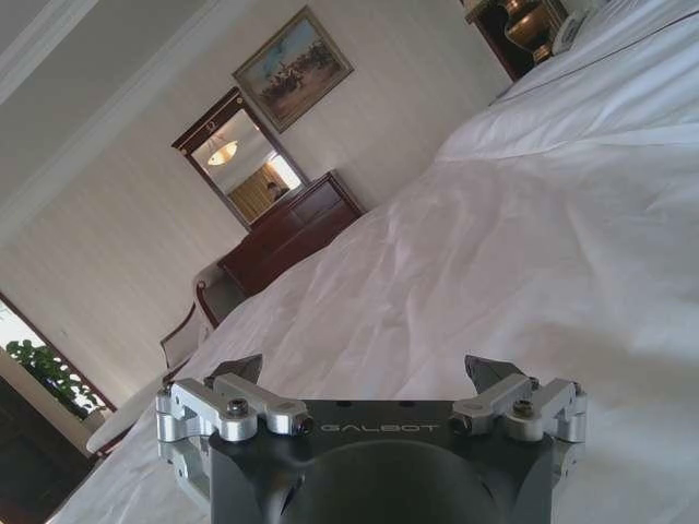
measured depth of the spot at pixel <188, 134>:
3.5 m.
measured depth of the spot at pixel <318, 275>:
1.2 m.
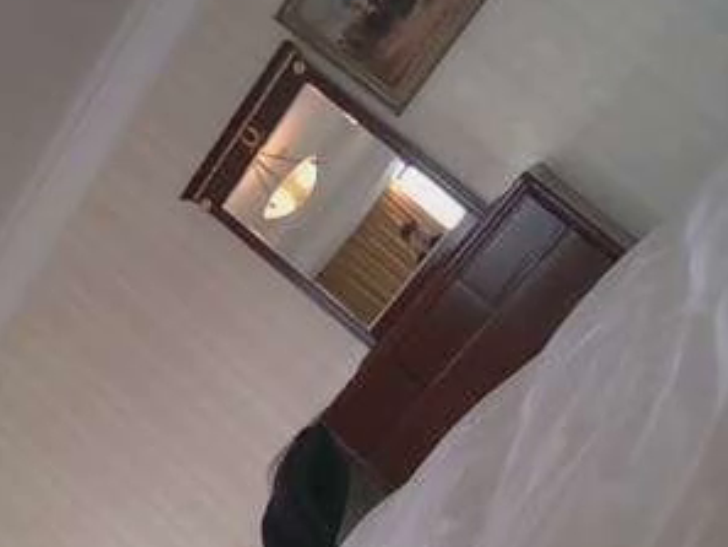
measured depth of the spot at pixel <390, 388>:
3.3 m.
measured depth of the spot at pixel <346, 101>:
3.6 m.
